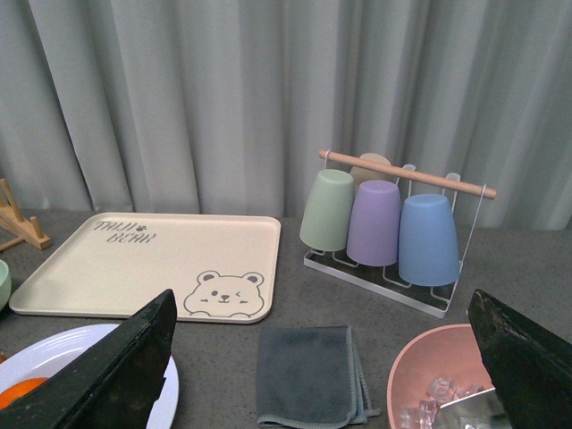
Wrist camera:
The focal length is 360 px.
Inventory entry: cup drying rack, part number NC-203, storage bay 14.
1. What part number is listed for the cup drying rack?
The part number listed is NC-203.
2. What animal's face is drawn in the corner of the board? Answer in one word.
Bear
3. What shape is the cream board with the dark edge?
It is a rectangle with rounded corners.
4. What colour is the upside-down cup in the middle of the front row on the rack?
The middle cup is purple.
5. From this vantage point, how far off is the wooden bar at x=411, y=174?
Approx. 50.6 cm
